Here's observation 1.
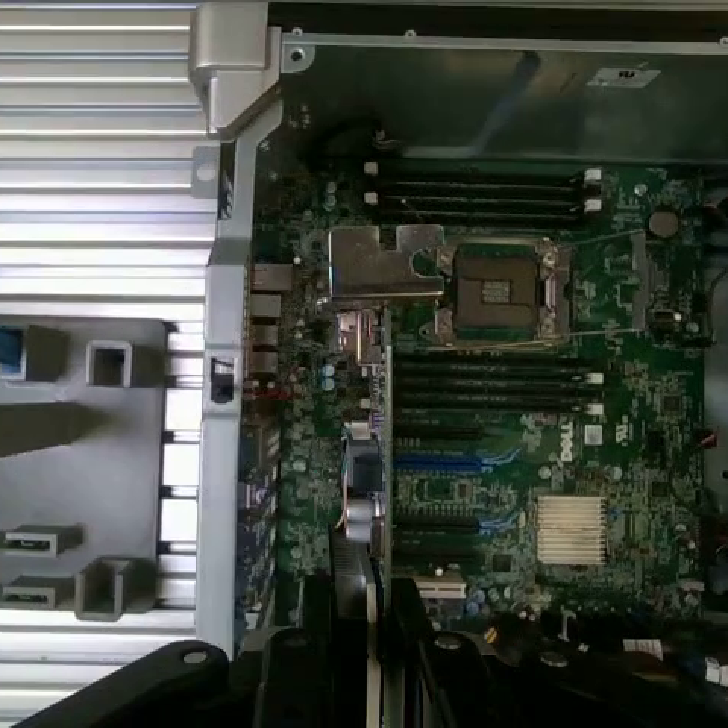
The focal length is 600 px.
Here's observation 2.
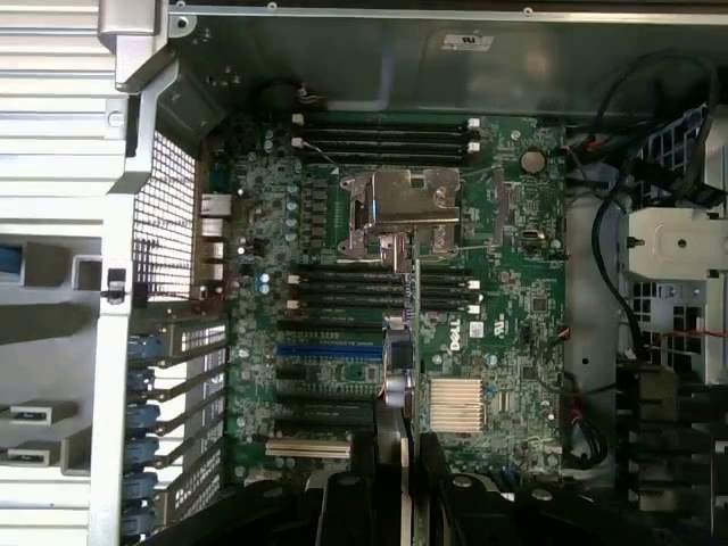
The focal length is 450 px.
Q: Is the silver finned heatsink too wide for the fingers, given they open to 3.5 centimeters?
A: Yes
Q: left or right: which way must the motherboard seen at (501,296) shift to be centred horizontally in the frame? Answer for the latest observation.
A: Left
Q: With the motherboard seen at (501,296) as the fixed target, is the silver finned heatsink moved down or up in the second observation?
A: Up
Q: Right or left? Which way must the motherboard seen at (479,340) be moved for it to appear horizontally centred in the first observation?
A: Left
